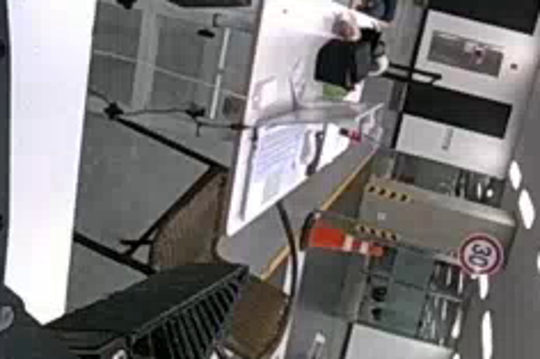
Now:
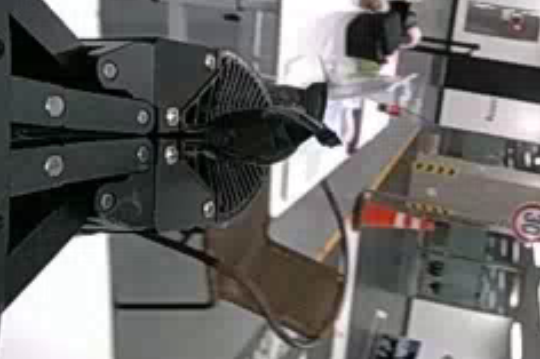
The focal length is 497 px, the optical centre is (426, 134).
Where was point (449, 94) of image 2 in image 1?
[407, 120]
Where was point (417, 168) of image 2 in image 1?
[369, 191]
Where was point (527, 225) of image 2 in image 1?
[474, 256]
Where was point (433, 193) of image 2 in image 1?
[383, 218]
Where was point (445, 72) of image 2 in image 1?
[404, 97]
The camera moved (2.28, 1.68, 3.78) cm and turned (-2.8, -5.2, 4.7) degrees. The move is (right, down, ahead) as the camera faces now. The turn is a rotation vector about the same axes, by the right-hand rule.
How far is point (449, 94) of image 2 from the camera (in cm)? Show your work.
Match in image 1: (407, 120)
Lens distortion: small
Without the rotation = (407, 120) rotated by (2.8, 5.2, -4.7) degrees = (450, 95)
Shift in x = 450 − 449 = 1 px, too small to triangulate
Depth ≈ 965.4 cm
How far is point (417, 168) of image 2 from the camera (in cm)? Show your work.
Match in image 1: (369, 191)
Lens distortion: small
Without the rotation = (369, 191) rotated by (2.8, 5.2, -4.7) degrees = (418, 169)
Shift in x = 418 − 417 = 1 px, too small to triangulate
Depth ≈ 783.9 cm
